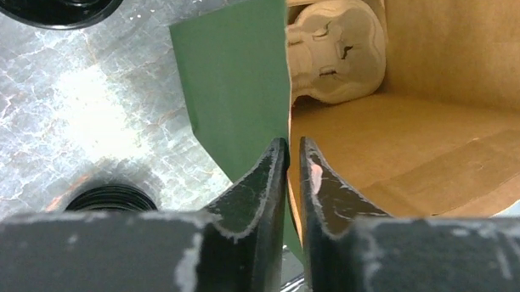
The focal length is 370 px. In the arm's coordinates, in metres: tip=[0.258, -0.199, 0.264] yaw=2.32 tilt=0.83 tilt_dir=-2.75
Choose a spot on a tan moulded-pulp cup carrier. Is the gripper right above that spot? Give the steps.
Tan moulded-pulp cup carrier: pixel (335, 50)
Where the gripper would land: (207, 89)
Error right in the image ≈ 0.120 m
Error up in the image ≈ 0.039 m
Image right, in the arm's axes = (cos(yaw), sin(yaw)) = (cos(2.32), sin(2.32)) = (-0.681, 0.732)
Image up, in the arm's axes = (-sin(yaw), cos(yaw)) = (-0.732, -0.681)
Move = error right * image right + error up * image up = 0.120 * (-0.681, 0.732) + 0.039 * (-0.732, -0.681) = (-0.110, 0.061) m
Target = tip + move = (0.258, -0.199) + (-0.110, 0.061) = (0.148, -0.138) m
Length of the move = sqrt((-0.110)^2 + 0.061^2) = 0.126 m
Lined up (within 0.02 m)? 0.126 >= 0.02, so no
